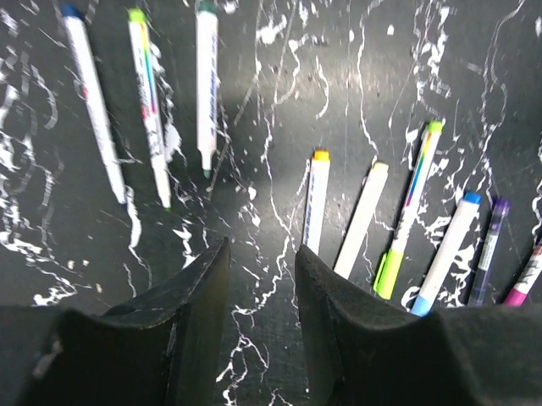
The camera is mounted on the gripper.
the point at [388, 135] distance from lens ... 0.241 meters
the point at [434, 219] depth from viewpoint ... 0.261 meters
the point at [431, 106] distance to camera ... 0.236 meters
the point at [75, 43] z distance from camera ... 0.209 meters
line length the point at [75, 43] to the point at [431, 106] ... 0.243 meters
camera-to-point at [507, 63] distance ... 0.230 meters
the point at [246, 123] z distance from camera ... 0.235 meters
